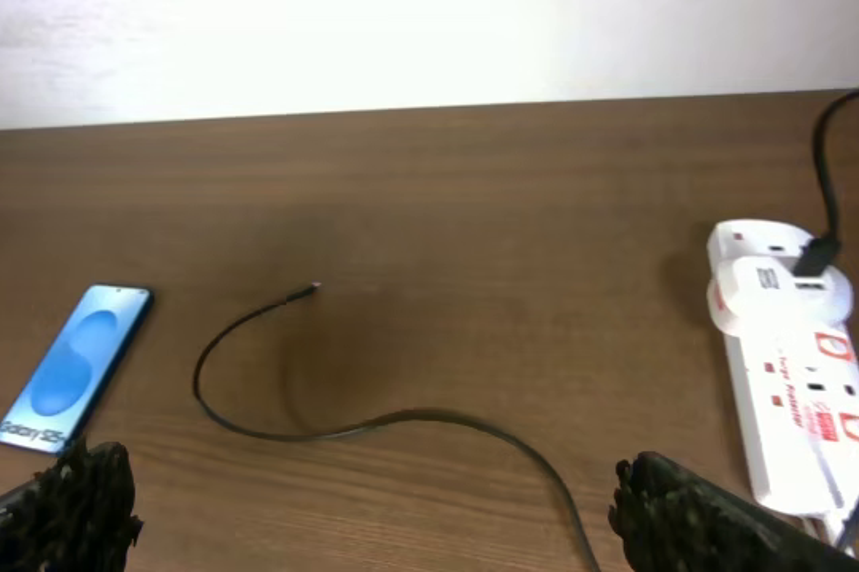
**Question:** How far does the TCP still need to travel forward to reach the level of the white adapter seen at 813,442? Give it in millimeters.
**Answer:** The white adapter seen at 813,442 lies ahead of the gripper tips, along the gripper axis, by 160 mm.

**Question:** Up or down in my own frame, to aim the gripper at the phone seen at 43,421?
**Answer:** In the tool frame, the vertical direction toward the phone seen at 43,421 is down.

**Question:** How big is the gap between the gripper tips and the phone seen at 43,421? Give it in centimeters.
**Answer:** The distance from the fingertips to the phone seen at 43,421 is 43.0 cm.

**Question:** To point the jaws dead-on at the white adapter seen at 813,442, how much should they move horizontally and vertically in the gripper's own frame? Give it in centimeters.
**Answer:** Aligning the claw with the white adapter seen at 813,442 in the gripper's frame takes 24.7 cm right and 13.4 cm down.

